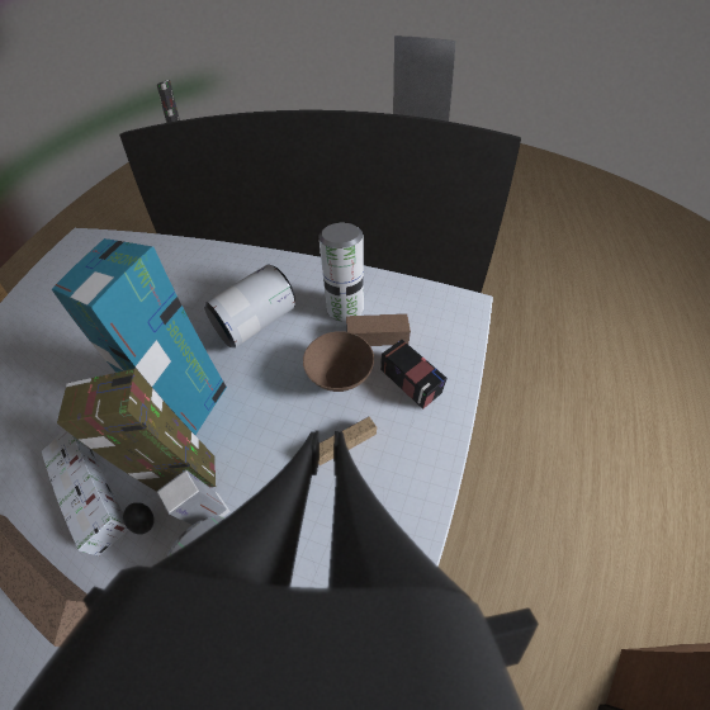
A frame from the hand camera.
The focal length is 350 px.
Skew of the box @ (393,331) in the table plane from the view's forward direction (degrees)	90
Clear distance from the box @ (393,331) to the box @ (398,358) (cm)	1.8
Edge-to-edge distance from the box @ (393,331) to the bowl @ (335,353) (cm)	0.9
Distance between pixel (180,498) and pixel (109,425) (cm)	9.2
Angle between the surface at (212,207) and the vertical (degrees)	0
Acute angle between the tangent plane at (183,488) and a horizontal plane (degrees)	0
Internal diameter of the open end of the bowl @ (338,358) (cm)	8.0
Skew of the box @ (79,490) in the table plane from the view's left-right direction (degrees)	43
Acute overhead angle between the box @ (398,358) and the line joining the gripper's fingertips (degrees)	51
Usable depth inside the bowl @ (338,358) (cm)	3.6
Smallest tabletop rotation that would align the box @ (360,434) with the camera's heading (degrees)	61
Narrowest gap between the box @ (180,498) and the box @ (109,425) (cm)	0.9
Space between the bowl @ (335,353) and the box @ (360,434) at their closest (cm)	3.6
